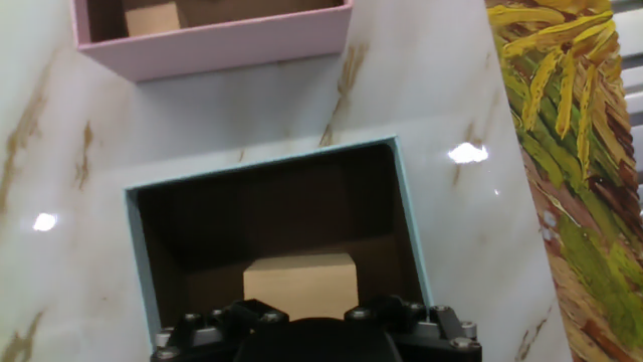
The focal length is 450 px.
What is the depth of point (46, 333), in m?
0.295
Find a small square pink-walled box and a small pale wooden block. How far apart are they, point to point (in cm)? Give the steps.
Small square pink-walled box: pixel (206, 48), depth: about 26.1 cm
Small pale wooden block: pixel (155, 19), depth: about 27.4 cm
Offset across the image: about 4.0 cm
Depth offset = 27.4 - 26.1 = 1.3 cm
Straight-line distance = sqrt(offset across the image^2 + depth offset^2) = sqrt(4.0^2 + 1.3^2) = 4.2 cm
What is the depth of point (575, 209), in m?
0.306
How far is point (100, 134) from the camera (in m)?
0.302
